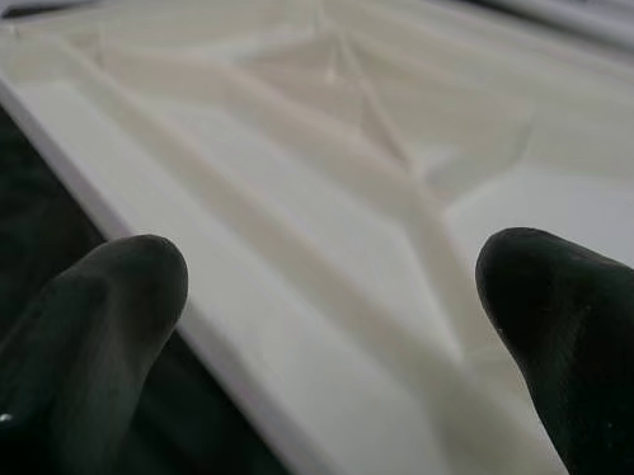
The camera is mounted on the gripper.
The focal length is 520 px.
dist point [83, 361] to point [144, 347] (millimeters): 21
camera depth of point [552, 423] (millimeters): 81
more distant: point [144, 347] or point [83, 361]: point [144, 347]
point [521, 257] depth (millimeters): 91
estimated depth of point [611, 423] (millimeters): 67
